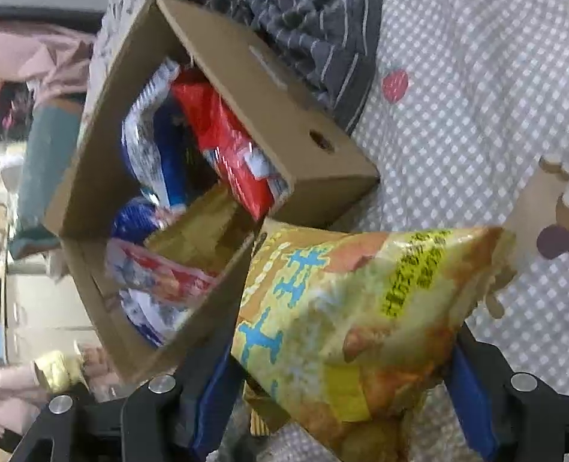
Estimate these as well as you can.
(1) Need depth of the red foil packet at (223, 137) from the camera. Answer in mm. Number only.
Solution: 196
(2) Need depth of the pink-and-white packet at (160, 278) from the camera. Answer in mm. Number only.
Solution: 290
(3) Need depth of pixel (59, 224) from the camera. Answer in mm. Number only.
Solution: 374
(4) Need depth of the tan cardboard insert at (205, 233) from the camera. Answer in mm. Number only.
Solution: 221
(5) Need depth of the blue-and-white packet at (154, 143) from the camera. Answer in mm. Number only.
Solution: 211
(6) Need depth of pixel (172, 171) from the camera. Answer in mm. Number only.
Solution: 216
